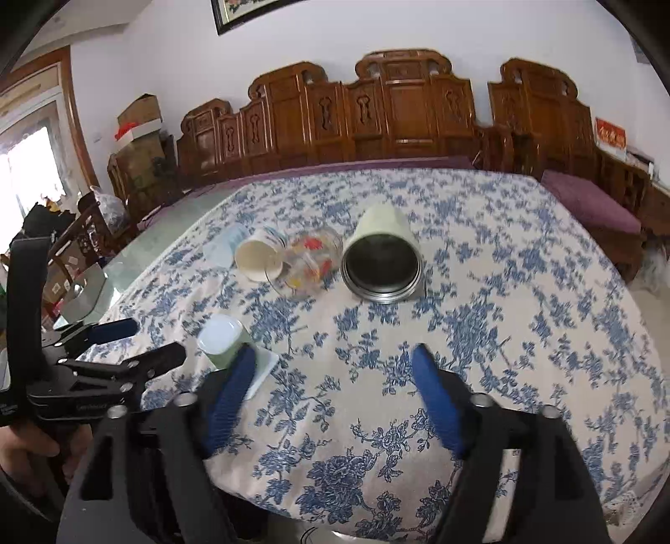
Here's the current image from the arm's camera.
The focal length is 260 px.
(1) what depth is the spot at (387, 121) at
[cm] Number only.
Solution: 115.7
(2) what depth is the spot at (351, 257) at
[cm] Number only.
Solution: 28.6
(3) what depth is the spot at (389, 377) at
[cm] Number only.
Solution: 22.4
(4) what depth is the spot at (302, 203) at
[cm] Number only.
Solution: 59.9
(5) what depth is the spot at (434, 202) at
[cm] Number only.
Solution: 49.2
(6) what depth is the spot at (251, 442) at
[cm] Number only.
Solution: 19.1
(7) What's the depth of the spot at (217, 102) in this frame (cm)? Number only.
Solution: 134.5
